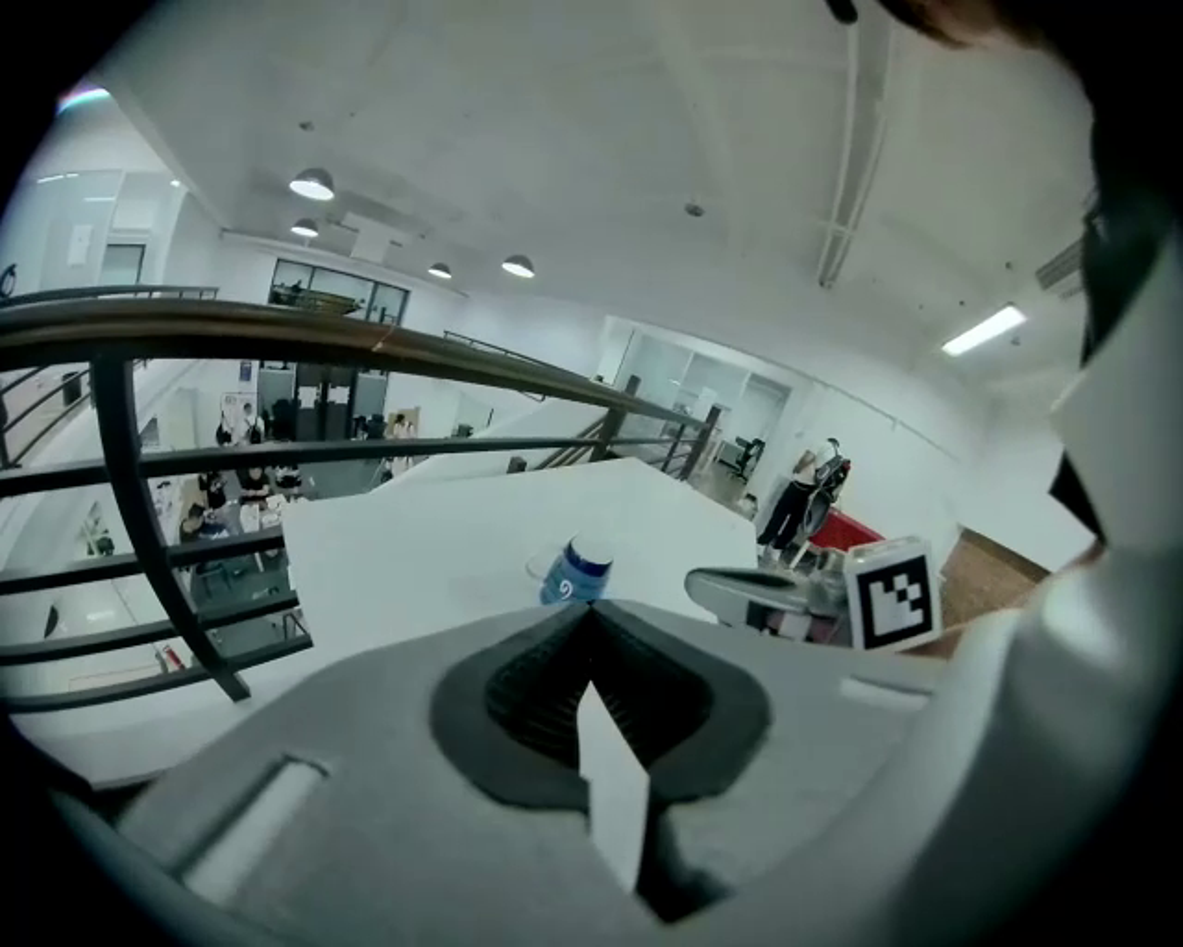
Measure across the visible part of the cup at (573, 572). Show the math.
Actual size ≈ 6.9 cm
Edge pixels: (552, 562), (604, 588)
Size in pixels = √((604 - 552)² + (588 - 562)²) = 58 px
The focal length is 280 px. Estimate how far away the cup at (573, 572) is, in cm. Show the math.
Depth = focal length · actual size / size in pixels = 280 · 6.9 / 58 = 33.3 cm
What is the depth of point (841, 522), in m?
2.461
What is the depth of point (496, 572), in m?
0.356
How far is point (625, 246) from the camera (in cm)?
357.5
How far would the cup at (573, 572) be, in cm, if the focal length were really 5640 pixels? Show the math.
Depth = focal length · actual size / size in pixels = 5640 · 6.9 / 58 = 671.0 cm
